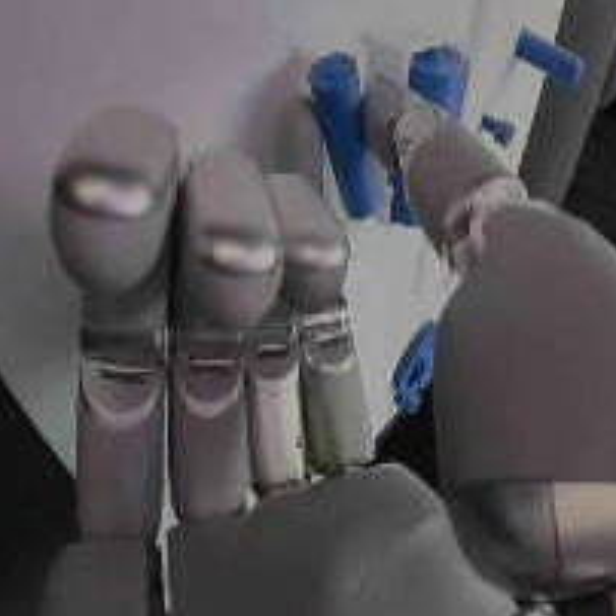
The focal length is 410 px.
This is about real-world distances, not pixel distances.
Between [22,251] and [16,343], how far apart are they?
25 mm

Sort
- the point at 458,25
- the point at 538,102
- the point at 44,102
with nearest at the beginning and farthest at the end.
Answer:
1. the point at 44,102
2. the point at 458,25
3. the point at 538,102

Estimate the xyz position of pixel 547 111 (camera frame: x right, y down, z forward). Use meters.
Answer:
(0.239, -0.155, 0.345)

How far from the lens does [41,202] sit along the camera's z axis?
0.311 ft

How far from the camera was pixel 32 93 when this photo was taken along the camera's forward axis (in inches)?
3.14

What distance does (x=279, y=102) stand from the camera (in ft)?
0.43

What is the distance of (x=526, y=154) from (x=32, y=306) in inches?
15.90

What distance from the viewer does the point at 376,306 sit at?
260 mm

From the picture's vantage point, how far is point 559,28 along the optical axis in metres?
0.27

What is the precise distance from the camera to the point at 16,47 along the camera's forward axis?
72 mm

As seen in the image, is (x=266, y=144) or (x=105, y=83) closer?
(x=105, y=83)

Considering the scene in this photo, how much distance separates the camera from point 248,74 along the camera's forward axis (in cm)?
11.7

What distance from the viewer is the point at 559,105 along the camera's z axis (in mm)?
372

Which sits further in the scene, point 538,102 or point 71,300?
point 538,102

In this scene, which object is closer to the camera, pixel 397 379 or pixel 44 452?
pixel 44 452

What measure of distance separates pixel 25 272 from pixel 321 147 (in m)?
0.11

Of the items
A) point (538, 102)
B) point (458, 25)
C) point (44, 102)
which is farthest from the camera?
point (538, 102)

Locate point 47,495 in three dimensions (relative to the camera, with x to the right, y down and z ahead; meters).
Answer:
(-0.105, 0.062, 0.146)

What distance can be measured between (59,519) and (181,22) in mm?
165

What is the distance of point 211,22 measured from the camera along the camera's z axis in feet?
0.33

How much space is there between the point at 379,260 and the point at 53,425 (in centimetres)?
17.5

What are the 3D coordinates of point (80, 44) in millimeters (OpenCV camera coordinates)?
(-55, -47, 82)

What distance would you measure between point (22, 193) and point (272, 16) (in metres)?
0.08
